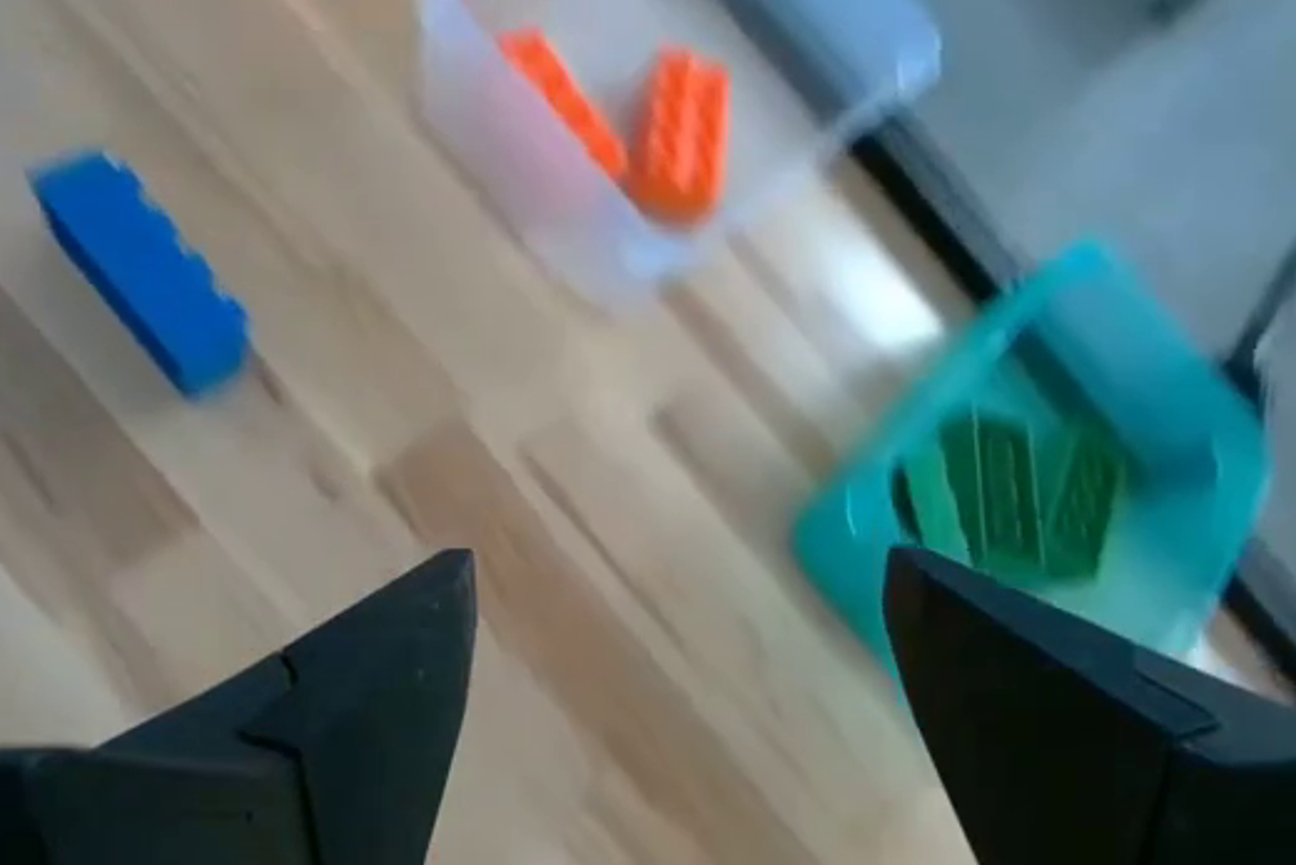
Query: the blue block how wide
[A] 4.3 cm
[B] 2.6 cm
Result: B
